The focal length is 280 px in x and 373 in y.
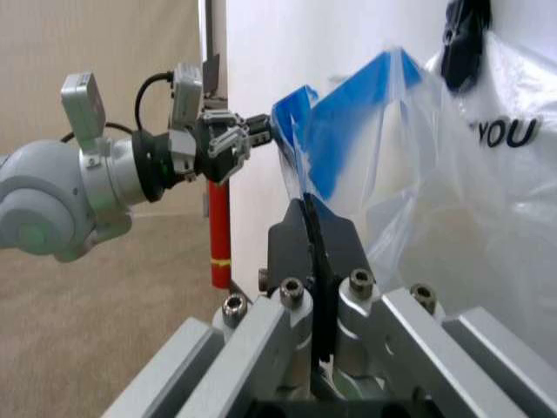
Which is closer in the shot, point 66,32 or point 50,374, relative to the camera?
point 50,374

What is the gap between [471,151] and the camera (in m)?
0.359

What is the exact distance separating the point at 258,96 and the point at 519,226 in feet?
2.159

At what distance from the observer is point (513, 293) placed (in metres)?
0.332

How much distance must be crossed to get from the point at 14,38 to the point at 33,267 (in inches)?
40.07

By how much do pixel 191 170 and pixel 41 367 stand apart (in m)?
0.744

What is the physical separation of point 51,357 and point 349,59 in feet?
3.207

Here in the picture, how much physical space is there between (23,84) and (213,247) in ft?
4.745

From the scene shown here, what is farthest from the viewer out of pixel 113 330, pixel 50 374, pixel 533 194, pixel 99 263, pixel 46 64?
pixel 46 64

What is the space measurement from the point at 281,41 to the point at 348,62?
0.782ft

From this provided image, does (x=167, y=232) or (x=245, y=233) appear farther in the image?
(x=167, y=232)

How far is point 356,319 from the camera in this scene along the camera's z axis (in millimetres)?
81

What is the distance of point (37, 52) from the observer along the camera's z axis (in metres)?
1.622

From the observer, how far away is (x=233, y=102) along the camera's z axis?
3.152 ft

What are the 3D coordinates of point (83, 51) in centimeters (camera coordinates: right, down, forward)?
(-118.5, -72.7, 172.3)

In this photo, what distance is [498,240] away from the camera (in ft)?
1.115

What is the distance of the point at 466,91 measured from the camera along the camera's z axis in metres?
0.367

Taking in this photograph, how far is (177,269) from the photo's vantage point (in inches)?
51.41

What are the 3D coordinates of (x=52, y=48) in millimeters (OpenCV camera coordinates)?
(-1320, -711, 1649)

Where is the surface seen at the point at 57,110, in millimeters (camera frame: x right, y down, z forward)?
(-1345, -455, 1713)

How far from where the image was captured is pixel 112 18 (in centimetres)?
175.6

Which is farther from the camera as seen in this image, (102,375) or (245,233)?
(245,233)

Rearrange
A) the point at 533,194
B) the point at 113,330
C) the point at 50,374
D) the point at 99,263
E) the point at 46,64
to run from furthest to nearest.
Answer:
the point at 46,64, the point at 99,263, the point at 113,330, the point at 50,374, the point at 533,194
